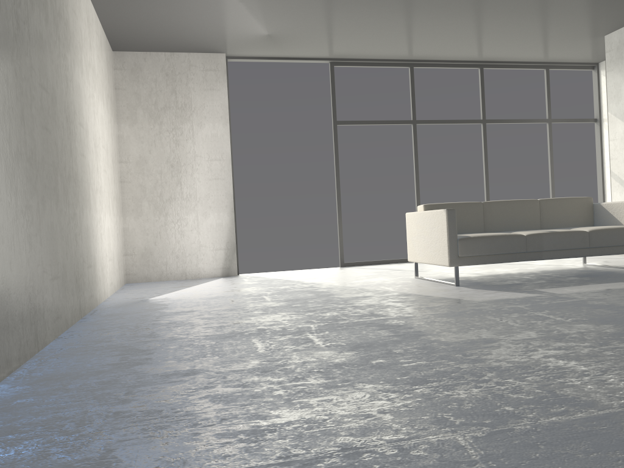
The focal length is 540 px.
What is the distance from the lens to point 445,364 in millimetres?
1911

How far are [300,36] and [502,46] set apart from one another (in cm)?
244

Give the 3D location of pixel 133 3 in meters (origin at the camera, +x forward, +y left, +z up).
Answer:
(4.63, 1.53, 1.98)

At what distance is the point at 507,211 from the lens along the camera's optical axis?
15.9ft

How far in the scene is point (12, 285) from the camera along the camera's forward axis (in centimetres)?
217

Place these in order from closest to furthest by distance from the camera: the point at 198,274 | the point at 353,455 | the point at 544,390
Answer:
the point at 353,455 → the point at 544,390 → the point at 198,274

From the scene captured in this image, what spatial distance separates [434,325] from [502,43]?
15.5 feet

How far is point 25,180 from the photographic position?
242 cm

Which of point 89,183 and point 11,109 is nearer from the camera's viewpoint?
point 11,109

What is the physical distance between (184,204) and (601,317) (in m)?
4.43

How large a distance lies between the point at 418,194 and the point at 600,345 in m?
4.78

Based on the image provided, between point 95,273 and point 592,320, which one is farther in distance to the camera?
point 95,273

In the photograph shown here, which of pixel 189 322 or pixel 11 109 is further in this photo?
pixel 189 322

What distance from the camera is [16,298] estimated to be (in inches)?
86.9

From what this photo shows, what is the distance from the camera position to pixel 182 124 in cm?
595

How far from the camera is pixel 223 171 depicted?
19.9ft

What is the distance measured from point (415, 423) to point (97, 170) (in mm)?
3740

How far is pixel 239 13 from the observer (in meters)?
4.96

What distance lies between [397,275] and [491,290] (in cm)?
153

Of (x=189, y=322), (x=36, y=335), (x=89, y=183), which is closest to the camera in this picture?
(x=36, y=335)

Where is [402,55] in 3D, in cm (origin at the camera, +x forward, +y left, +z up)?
(645, -108, 214)

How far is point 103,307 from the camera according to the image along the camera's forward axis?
13.0 ft

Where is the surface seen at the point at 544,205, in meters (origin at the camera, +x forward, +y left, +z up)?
(4.92, -2.12, 0.26)
